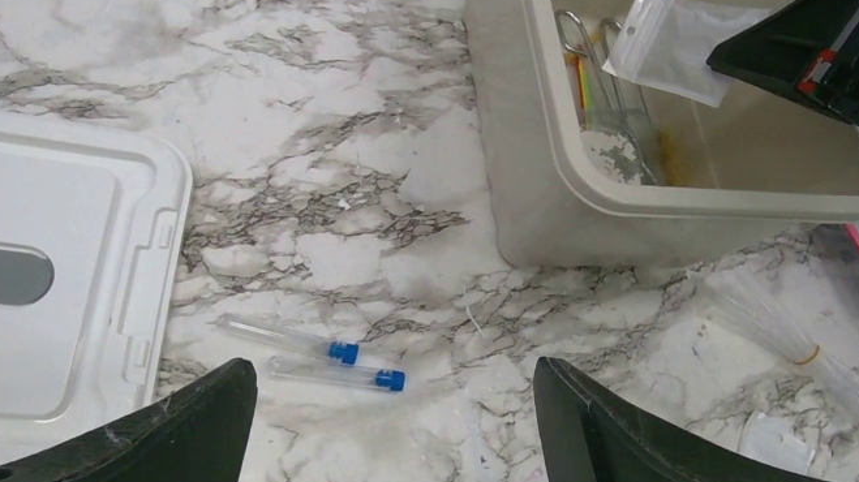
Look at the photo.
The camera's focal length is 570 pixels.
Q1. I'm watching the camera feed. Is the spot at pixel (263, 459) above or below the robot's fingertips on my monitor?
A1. below

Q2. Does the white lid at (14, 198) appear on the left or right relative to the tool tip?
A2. left

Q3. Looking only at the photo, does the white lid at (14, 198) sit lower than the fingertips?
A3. no

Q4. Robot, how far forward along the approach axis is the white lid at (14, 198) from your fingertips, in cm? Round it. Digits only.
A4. 18

